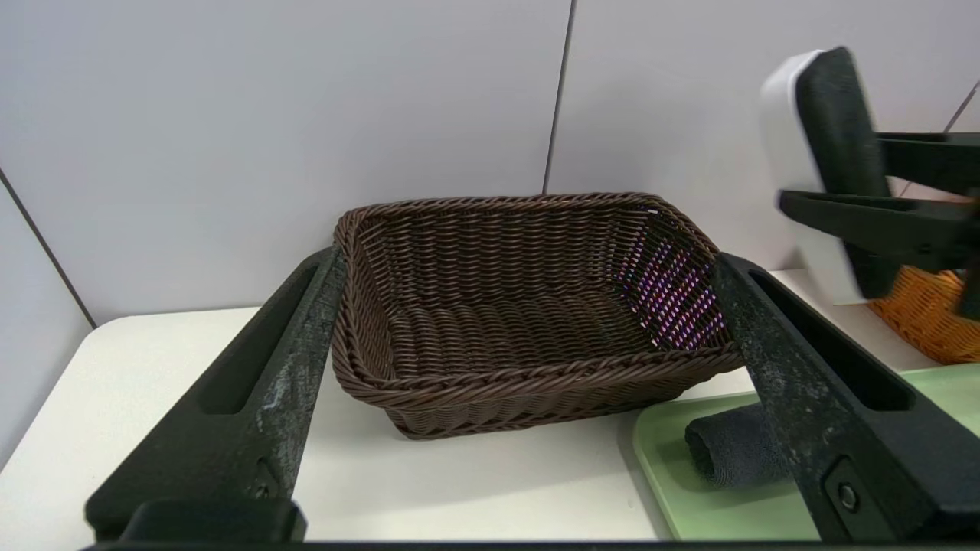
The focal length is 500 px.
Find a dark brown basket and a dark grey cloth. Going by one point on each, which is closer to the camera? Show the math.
Dark brown basket: pixel (529, 318), depth ≈ 45.5 cm
Dark grey cloth: pixel (736, 454), depth ≈ 31.8 cm
Comparison: 31.8 < 45.5
Closer: dark grey cloth
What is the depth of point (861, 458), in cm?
7.3
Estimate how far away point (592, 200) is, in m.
0.44
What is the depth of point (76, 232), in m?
0.38
